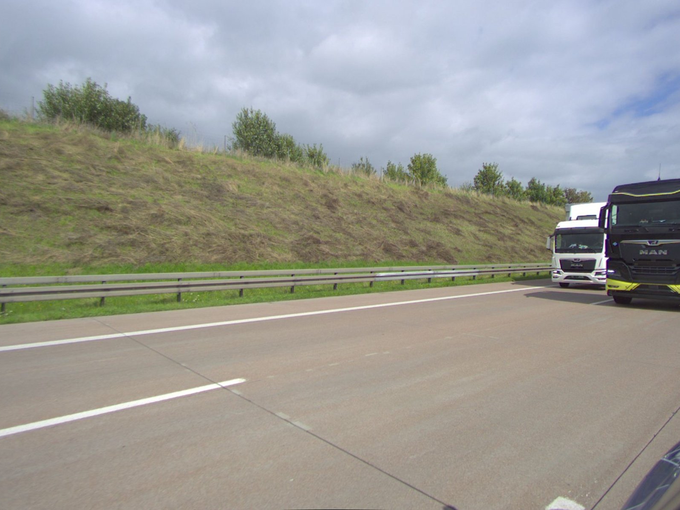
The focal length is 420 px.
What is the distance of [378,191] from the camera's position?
34.7m

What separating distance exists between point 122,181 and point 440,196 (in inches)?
1191

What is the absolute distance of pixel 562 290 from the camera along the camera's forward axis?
16697mm

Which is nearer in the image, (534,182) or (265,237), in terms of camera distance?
(265,237)

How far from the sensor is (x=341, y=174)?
34498mm

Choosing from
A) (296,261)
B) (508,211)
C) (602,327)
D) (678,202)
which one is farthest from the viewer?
(508,211)

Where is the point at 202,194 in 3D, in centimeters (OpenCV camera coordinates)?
(-719, -304, 2196)

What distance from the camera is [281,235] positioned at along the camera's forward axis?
71.3ft

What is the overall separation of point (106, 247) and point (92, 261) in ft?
2.98

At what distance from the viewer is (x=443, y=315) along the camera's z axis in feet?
33.4

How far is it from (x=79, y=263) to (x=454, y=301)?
12.4 meters

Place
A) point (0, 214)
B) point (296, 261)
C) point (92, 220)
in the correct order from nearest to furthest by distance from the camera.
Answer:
point (0, 214), point (92, 220), point (296, 261)

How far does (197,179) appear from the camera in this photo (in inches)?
918

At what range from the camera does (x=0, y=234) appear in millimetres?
13741

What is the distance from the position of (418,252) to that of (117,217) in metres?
17.5

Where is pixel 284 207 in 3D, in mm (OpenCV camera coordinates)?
(-3254, -2654, 24490)

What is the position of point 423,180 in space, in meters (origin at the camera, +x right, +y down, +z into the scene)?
(10.00, -8.59, 50.52)

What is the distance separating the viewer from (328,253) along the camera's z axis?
22.0 meters

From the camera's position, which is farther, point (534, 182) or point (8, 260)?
point (534, 182)

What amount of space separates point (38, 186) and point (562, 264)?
22442mm

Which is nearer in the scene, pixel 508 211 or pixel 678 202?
pixel 678 202

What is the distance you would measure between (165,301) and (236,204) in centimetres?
1134

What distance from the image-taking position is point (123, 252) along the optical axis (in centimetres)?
1546
